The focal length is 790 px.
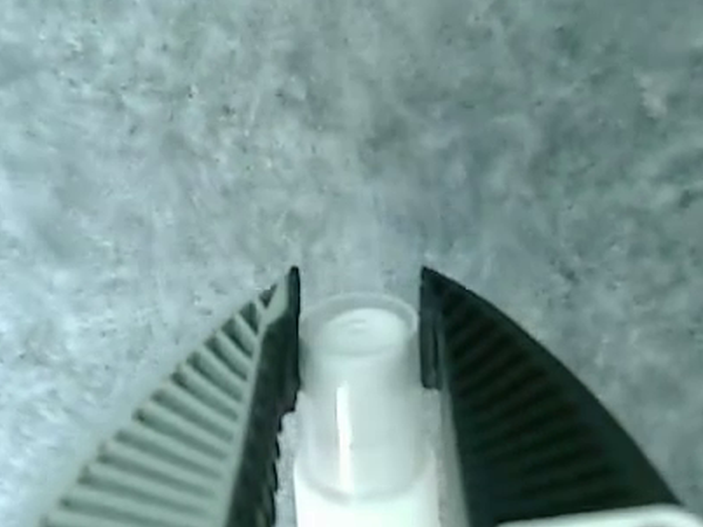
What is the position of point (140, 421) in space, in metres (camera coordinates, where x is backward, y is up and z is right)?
(-0.103, -0.020, -0.026)

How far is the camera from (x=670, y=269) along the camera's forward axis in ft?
0.568

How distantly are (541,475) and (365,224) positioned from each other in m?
0.095

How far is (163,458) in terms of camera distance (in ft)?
0.316

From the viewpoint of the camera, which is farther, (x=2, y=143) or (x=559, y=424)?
(x=2, y=143)

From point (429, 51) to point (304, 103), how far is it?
0.029 meters

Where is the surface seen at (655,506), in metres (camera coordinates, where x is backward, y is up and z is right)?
(-0.083, -0.026, 0.032)

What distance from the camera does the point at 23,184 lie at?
0.177 meters

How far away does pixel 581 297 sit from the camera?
0.178 m

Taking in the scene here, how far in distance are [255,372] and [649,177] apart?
100 millimetres

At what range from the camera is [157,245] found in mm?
181

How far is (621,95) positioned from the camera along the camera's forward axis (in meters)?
0.160

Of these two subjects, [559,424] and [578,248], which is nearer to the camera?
[559,424]

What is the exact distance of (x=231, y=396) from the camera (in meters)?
0.107

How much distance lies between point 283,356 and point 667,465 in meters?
0.114

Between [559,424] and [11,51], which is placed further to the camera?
[11,51]

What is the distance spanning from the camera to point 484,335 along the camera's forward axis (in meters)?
0.119

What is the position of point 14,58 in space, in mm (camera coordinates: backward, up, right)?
(-167, 43, -70)

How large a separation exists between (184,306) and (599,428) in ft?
0.372

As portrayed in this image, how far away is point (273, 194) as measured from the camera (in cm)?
17.6

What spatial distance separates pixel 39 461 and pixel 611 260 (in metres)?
0.144
